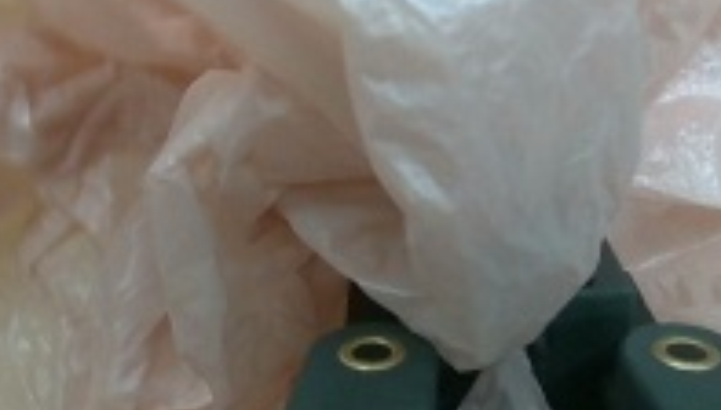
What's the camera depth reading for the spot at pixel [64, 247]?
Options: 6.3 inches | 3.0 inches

6.3 inches

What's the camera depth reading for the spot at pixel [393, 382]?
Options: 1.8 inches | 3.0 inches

3.0 inches

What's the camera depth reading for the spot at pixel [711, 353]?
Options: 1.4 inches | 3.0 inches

3.0 inches

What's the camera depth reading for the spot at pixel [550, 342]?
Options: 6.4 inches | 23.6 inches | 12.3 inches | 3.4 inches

3.4 inches

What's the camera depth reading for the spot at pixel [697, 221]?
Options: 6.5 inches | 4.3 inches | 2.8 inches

6.5 inches

